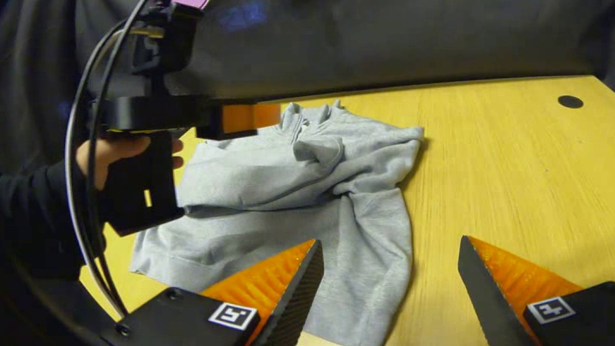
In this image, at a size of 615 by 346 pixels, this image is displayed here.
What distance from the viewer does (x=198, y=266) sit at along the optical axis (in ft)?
1.142

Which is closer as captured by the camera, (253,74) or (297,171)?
(297,171)

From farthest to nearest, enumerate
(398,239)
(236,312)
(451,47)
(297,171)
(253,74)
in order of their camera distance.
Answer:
(253,74) → (451,47) → (297,171) → (398,239) → (236,312)

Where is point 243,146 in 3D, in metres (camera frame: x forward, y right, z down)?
(0.600, -0.143, -0.060)

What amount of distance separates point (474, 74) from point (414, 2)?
0.235m

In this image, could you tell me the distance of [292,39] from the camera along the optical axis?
59.4 cm

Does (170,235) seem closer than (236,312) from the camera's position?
No

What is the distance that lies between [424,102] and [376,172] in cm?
27.5

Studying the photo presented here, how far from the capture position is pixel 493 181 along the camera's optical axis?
299mm

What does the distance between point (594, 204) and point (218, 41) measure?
873 mm

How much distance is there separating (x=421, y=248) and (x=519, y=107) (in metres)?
0.368

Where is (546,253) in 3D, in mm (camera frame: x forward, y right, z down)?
(195, 232, 111)

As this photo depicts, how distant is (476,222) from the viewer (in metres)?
0.268

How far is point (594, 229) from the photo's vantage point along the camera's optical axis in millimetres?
174

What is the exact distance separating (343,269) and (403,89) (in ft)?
1.629

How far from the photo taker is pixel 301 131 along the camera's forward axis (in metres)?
0.576

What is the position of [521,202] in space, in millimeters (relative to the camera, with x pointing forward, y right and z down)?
(256, 247, 52)

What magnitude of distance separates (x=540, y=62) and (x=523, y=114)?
0.209m

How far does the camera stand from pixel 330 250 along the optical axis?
1.051 ft

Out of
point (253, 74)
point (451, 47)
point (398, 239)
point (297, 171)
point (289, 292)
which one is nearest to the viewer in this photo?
point (289, 292)

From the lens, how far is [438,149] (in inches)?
15.42

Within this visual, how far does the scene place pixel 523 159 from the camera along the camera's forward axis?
29.9 centimetres
